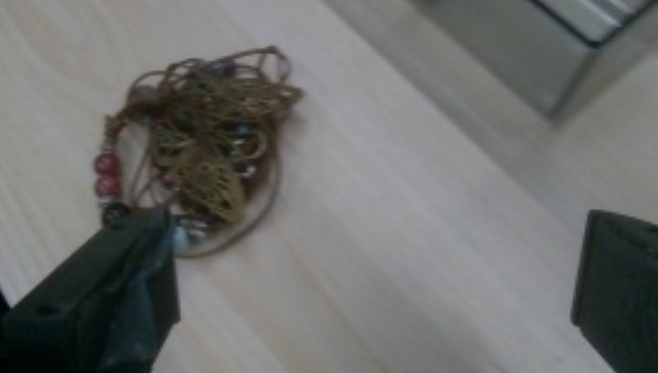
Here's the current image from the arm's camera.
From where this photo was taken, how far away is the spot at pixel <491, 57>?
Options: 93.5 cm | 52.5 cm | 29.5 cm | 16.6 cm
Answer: 16.6 cm
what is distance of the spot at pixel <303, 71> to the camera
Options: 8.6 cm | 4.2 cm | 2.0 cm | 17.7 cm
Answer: 17.7 cm
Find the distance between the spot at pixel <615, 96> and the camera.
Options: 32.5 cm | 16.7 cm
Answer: 16.7 cm
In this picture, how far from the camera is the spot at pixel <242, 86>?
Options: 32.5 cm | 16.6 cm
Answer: 16.6 cm
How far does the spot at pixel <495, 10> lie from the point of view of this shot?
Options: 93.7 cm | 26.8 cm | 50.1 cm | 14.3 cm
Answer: 14.3 cm
